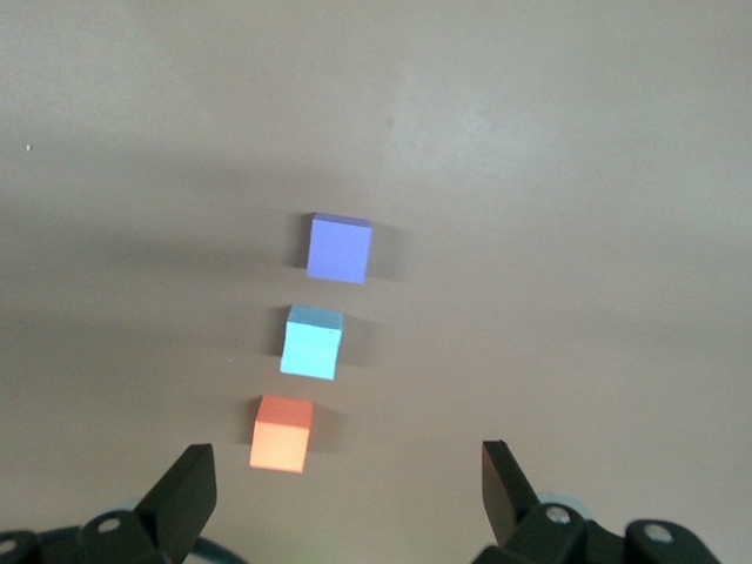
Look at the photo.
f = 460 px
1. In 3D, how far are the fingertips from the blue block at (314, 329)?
The straight-line distance between the gripper tips and the blue block at (314, 329) is 326 millimeters.
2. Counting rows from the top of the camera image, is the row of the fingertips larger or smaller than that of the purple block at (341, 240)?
The row number is larger for the fingertips.
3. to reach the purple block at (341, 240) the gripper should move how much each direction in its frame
Measured from the fingertips in the gripper frame, the purple block at (341, 240) lies 24 millimeters to the left, 69 millimeters up and 306 millimeters forward.
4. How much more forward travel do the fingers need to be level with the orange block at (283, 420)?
Along the tool axis, the orange block at (283, 420) sits beyond the tool tip by 352 millimeters.
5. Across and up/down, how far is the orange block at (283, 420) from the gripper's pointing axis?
Aligning the claw with the orange block at (283, 420) in the gripper's own frame takes 97 millimeters to the left and 141 millimeters down.
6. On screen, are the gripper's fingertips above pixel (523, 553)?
Yes.
